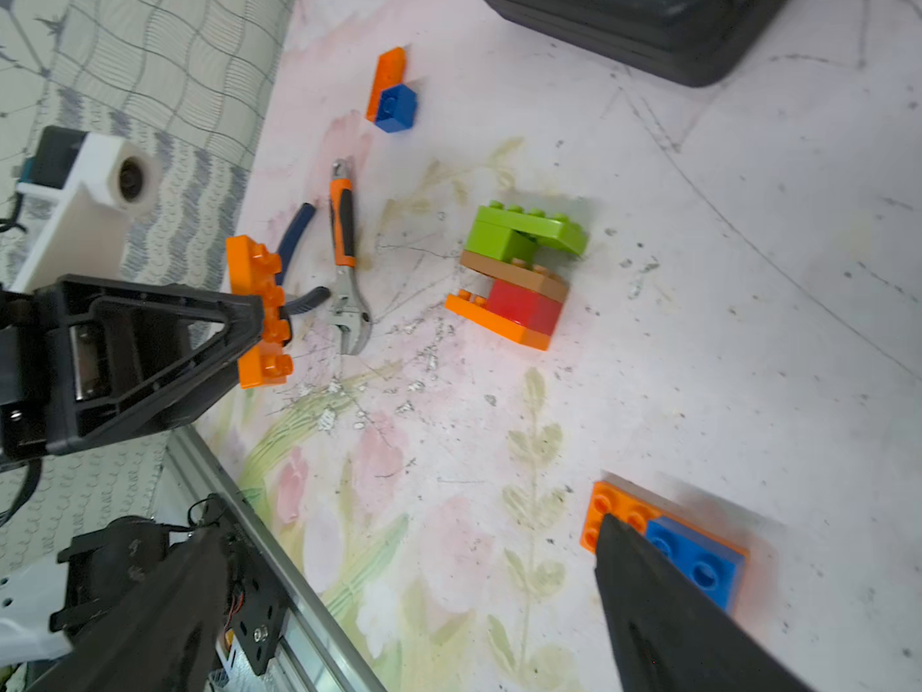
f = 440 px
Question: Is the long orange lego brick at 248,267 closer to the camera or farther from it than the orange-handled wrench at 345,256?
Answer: closer

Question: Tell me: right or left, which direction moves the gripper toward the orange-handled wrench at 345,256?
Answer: left

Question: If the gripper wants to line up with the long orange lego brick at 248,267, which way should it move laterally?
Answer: left

